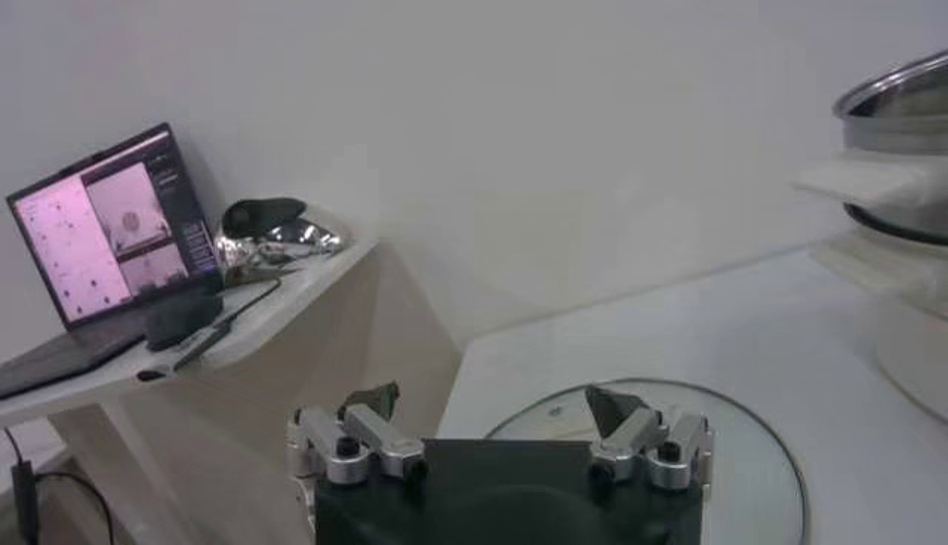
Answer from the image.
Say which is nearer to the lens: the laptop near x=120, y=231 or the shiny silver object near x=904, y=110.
the shiny silver object
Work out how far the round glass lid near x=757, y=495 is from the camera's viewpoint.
approx. 34.7 cm
